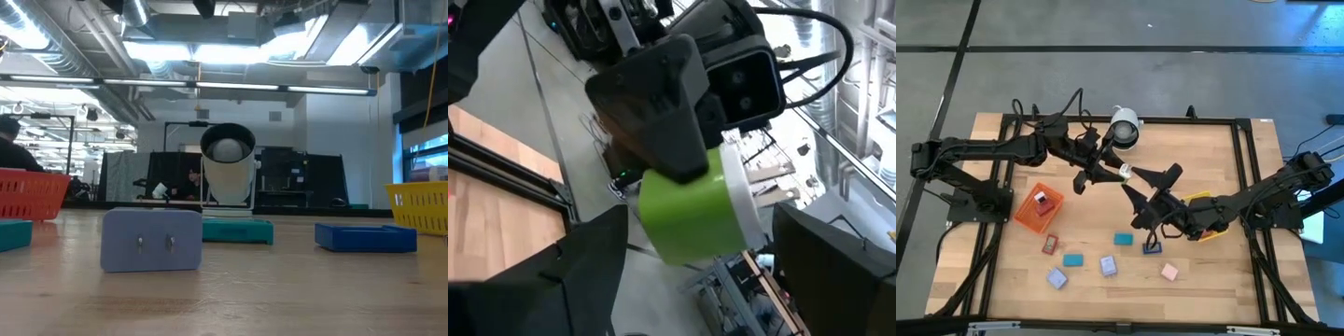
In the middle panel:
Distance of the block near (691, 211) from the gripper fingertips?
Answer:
1.1 centimetres
